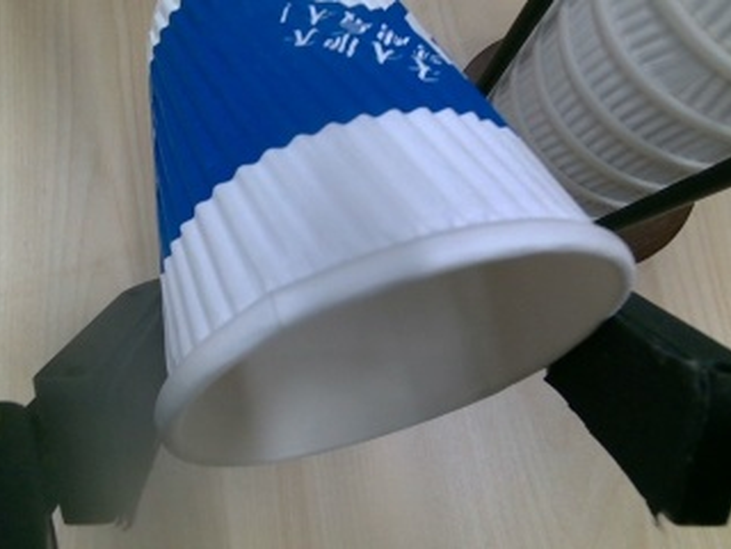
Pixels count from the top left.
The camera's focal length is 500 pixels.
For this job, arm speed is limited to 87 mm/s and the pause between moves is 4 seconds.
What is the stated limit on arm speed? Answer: 87 mm/s
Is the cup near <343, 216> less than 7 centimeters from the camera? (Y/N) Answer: Y.
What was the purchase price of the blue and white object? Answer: The photo cannot show its price.
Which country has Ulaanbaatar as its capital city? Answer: Mongolia
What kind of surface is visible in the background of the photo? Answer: A light wood-grain surface
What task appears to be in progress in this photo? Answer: A gripper appears to be grasping or moving a cup.
